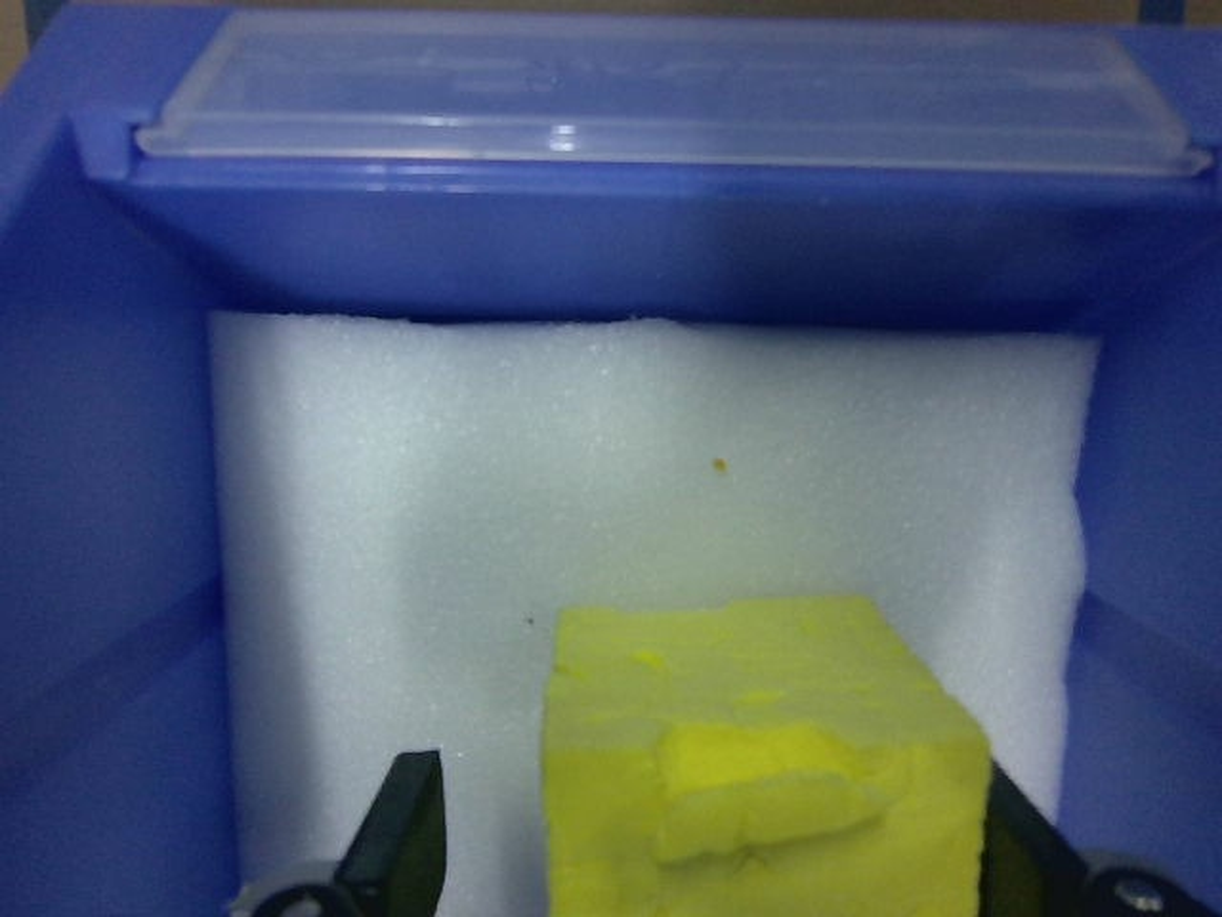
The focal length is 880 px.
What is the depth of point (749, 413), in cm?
17.1
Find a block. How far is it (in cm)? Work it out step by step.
Pixel: (760, 759)
Opposite edges: (543, 756), (990, 756)
Size in the image = 990 − 543 = 447 px
Physical size ≈ 6.1 cm
Distance = focal length × physical size / size in the image = 880 × 6.1 / 447 = 12.0 cm
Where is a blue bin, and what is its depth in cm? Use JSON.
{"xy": [146, 220], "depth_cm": 14.0}
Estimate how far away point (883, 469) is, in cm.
17.3
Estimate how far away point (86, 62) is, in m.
0.135
